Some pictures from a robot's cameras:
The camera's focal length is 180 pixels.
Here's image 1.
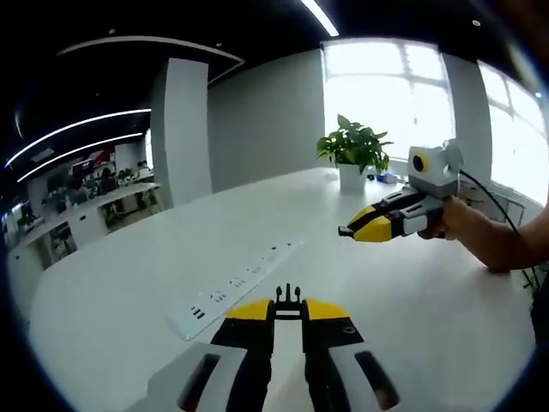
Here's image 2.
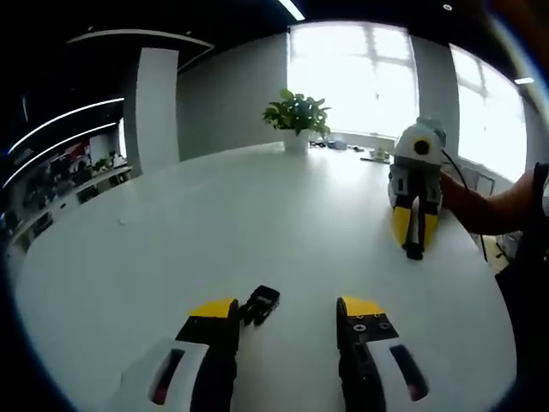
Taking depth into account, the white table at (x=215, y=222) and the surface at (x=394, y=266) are 23.4cm apart.
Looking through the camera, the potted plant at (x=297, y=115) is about 80.4cm away.
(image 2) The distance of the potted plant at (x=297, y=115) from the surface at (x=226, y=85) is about 231.1cm.
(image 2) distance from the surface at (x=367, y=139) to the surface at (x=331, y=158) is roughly 155.1cm
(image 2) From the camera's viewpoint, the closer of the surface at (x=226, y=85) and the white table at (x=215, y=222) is the white table at (x=215, y=222).
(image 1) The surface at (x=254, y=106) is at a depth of 245.4cm.
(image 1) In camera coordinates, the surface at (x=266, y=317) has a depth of 8.9cm.
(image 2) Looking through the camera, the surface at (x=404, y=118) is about 165.9cm away.
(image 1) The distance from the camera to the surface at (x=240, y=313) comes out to 9.2cm.
